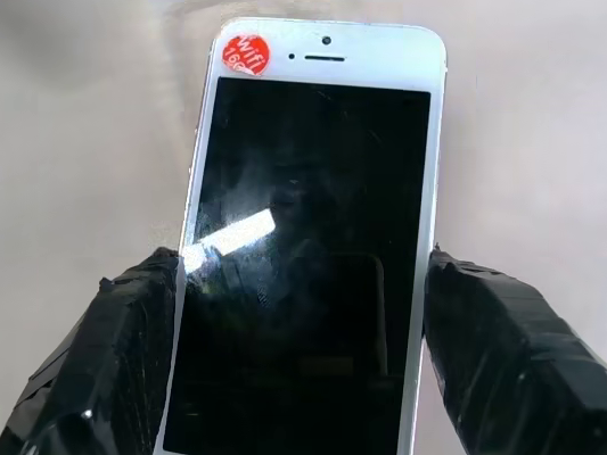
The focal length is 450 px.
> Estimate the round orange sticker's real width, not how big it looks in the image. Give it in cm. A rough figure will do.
Approx. 1 centimetre.
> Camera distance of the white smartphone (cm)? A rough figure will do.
Approx. 10 centimetres.
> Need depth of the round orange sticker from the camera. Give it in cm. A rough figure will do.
Approx. 11 centimetres.
